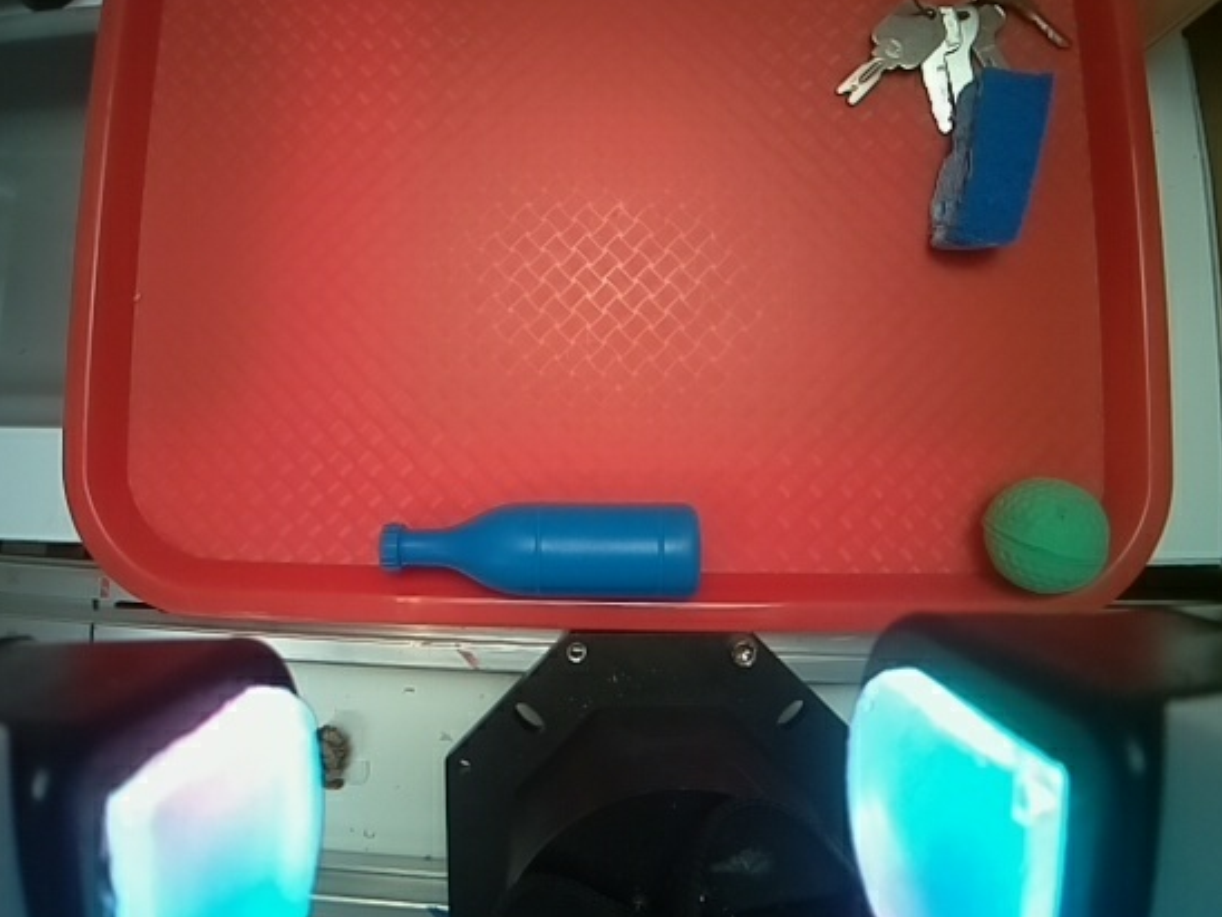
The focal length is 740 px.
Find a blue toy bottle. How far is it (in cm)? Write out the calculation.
Location: (545, 547)
Endpoints: (380, 552), (699, 552)
Size in the image = 699 − 380 = 319 px
Physical size ≈ 11.7 cm
Distance from the camera = focal length × physical size ÷ size in the image = 740 × 11.7 ÷ 319 = 27.1 cm
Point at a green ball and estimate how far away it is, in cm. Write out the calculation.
Location: (1049, 534)
Endpoints: (984, 536), (1109, 536)
Size in the image = 1109 − 984 = 125 px
Physical size ≈ 4.5 cm
Distance from the camera = focal length × physical size ÷ size in the image = 740 × 4.5 ÷ 125 = 26.6 cm
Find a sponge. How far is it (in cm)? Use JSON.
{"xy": [993, 159], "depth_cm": 26.4}
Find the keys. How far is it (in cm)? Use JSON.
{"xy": [953, 34], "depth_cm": 28.4}
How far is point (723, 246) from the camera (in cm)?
28.8
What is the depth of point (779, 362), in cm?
28.5
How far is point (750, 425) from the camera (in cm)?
28.4
